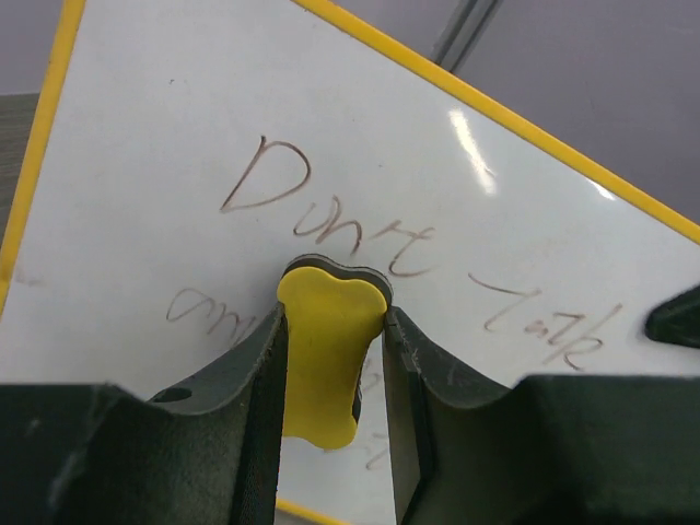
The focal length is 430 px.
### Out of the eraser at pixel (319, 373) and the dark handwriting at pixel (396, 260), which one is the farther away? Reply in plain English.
The dark handwriting.

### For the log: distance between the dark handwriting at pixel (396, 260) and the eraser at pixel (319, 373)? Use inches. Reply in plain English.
It comes to 2.1 in.

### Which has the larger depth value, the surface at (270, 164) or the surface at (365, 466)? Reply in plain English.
I think the surface at (365, 466).

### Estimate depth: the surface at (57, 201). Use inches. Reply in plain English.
6.3 in.

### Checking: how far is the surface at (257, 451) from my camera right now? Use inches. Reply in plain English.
That's 3.3 in.

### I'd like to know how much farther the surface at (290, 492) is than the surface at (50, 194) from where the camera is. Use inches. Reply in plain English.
Roughly 2.3 in farther from the camera.

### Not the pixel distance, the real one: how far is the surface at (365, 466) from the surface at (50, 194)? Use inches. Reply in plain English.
Somewhere around 7.4 in.

